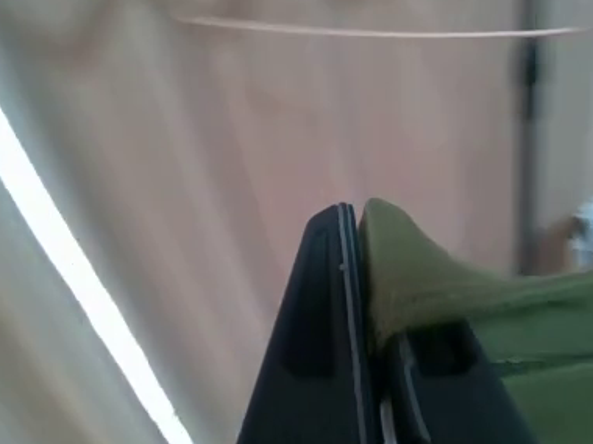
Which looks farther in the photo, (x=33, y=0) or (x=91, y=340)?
(x=91, y=340)

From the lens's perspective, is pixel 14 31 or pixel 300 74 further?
pixel 300 74

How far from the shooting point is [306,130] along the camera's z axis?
665 mm

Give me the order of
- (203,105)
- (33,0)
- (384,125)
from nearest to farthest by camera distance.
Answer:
(33,0), (203,105), (384,125)

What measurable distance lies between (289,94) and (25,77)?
0.287m

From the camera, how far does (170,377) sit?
2.510 ft

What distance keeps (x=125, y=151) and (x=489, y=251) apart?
2.161 feet

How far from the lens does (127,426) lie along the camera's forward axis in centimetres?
76.5

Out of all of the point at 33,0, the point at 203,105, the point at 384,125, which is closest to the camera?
the point at 33,0

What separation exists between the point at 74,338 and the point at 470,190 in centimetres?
63.9

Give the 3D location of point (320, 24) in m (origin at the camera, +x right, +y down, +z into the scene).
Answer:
(0.030, -0.237, 0.616)

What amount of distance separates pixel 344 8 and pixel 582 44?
17.49 inches

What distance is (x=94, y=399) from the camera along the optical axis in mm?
723

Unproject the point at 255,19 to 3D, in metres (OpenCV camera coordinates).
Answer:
(-0.046, -0.229, 0.586)

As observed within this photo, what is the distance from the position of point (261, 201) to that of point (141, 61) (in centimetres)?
23.3

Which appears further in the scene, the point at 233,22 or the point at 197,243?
the point at 197,243

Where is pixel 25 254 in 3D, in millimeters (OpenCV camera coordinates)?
(-314, 39, 600)

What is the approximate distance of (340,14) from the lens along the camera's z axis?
24.74 inches

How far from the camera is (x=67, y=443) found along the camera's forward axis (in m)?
0.760

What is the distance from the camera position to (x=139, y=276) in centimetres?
67.3

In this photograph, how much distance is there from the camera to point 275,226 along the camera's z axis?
722mm

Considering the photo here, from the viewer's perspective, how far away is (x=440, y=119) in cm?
75.0

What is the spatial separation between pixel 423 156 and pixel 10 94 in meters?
0.540
